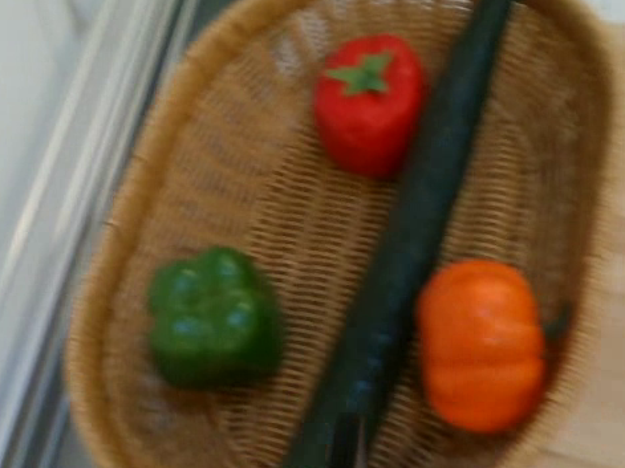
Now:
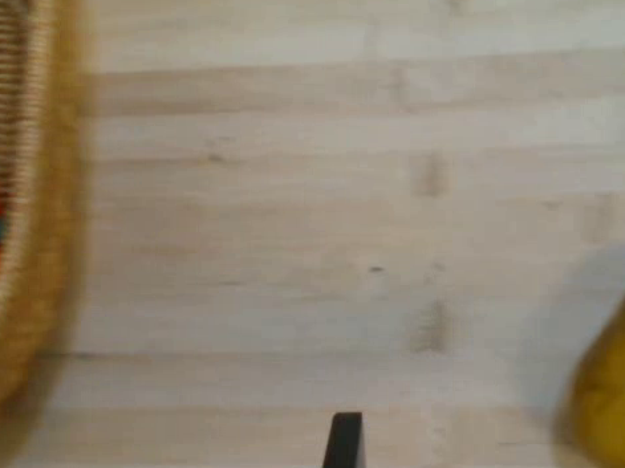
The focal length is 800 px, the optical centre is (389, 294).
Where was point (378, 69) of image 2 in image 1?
out of view
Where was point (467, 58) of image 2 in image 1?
out of view
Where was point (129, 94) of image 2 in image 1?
[615, 234]
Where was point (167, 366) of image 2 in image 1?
out of view
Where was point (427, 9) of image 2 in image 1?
out of view
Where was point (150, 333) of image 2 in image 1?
[616, 449]
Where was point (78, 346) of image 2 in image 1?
[548, 443]
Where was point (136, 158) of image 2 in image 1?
[616, 290]
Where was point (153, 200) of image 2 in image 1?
out of view
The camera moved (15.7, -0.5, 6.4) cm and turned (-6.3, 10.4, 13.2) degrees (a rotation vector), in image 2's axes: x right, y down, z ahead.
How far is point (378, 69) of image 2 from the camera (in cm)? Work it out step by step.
Match in image 1: out of view, so can't triangulate
Depth ≈ 38.7 cm
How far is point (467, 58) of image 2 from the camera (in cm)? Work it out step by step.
Match in image 1: out of view, so can't triangulate
Depth ≈ 38.3 cm
